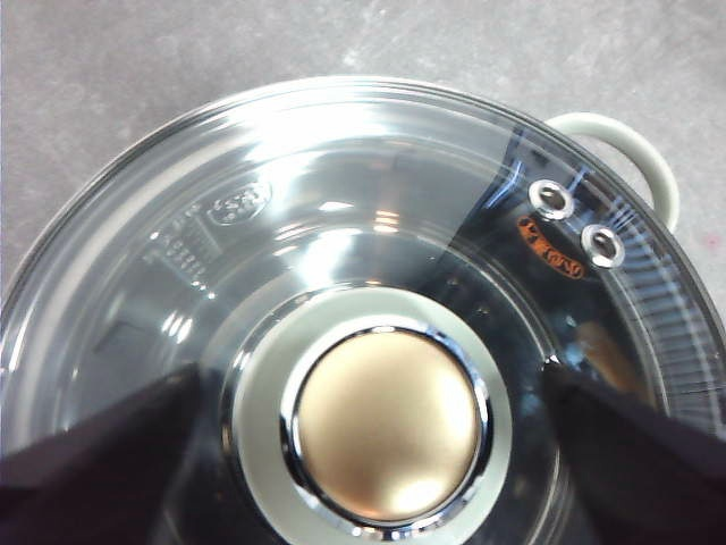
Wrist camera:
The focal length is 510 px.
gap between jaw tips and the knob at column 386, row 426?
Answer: 1 inch.
